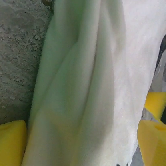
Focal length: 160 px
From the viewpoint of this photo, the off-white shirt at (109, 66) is 7.5 cm away.
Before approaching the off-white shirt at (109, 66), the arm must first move 1.3 cm to the right and 4.1 cm up.
